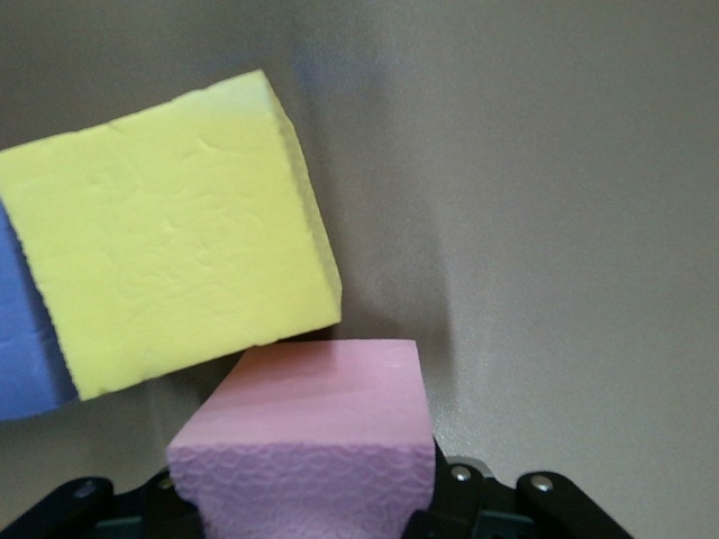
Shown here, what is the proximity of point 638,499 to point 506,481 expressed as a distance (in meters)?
0.057

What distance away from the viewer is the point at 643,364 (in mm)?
170

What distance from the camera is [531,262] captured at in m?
0.163

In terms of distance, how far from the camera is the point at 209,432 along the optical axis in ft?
0.315

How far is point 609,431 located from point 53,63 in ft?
0.808

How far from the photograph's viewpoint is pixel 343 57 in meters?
0.152

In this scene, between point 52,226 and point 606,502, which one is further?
point 606,502

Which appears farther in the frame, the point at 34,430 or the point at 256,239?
the point at 34,430

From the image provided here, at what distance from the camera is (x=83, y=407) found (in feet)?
0.525

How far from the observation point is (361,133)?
15.5 centimetres

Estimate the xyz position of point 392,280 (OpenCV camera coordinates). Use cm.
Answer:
(1.1, 0.3, 16.1)

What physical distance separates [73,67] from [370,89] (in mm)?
102

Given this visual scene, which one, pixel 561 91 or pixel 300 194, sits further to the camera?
pixel 561 91

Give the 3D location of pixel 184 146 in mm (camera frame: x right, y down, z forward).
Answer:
(-40, -28, 99)

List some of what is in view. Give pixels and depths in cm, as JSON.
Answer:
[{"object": "pale pink foam cube", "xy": [315, 444], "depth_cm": 9.2}, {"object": "blue-purple foam cube", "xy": [25, 337], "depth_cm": 10.0}, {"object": "yellow foam cube", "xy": [167, 230], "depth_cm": 10.0}]

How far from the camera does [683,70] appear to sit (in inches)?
6.24

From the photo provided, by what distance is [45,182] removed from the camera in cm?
9.8

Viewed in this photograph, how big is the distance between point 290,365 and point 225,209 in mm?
54
